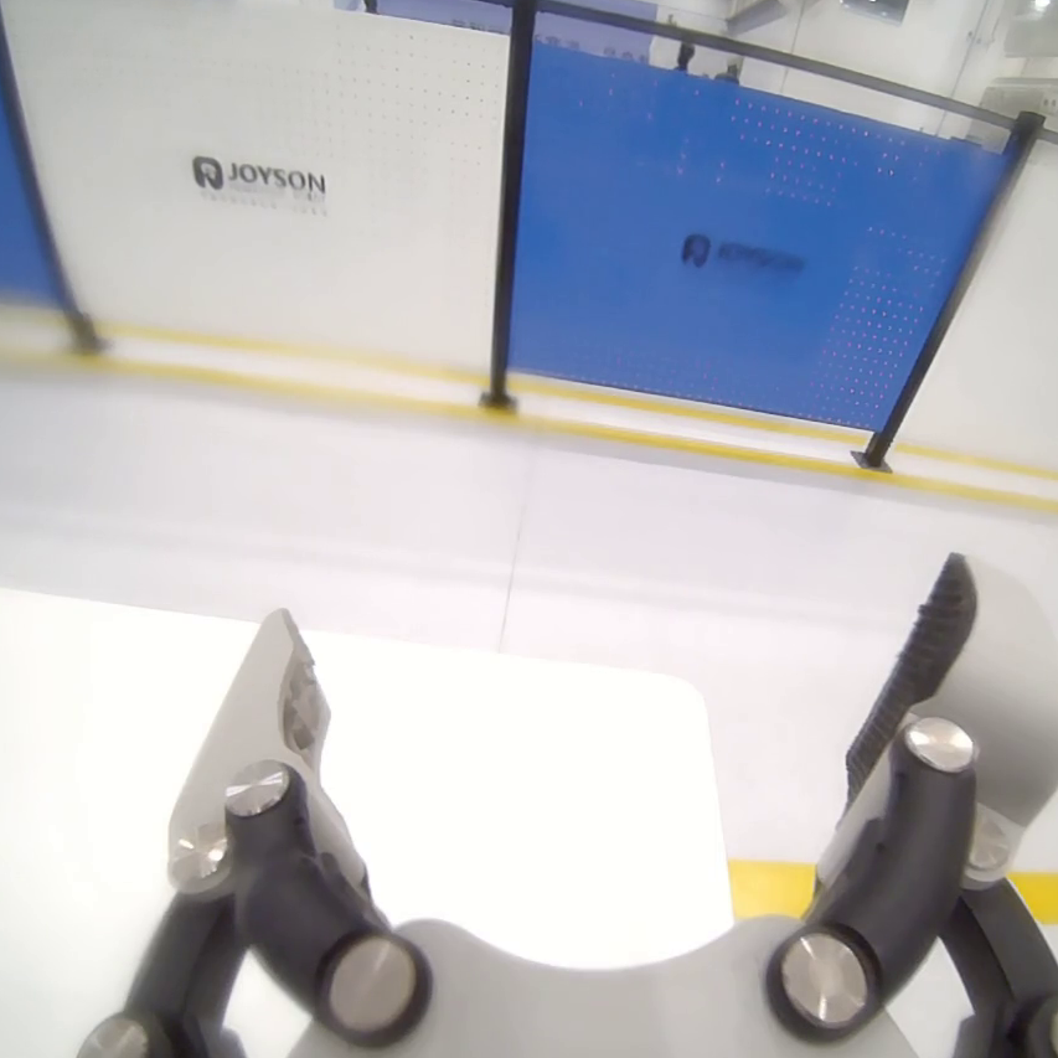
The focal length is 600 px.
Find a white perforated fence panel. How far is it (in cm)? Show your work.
Position in the image: (256, 269)
Edges: (235, 346), (256, 0)
Apparent size = sqrt((256 - 235)^2 + (346 - 0)^2) = 347 px
Real size: about 100.9 cm
Depth = focal length * real size / apparent size = 600 * 100.9 / 347 = 174.5 cm
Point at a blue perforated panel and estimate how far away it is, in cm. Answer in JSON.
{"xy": [743, 150], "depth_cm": 168.6}
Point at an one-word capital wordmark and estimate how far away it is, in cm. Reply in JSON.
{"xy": [261, 180], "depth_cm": 173.6}
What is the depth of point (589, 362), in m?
2.092
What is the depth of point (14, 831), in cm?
33.0
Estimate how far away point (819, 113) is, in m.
1.630
